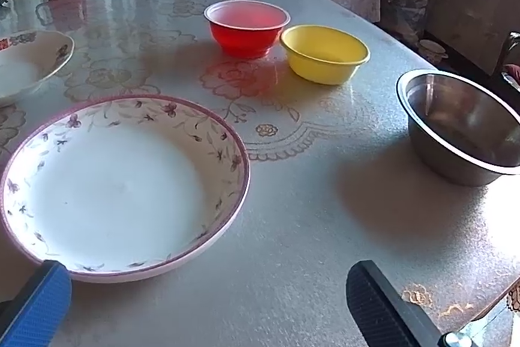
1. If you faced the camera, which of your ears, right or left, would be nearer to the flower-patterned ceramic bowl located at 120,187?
right
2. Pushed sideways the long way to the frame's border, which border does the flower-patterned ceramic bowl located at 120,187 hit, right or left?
right
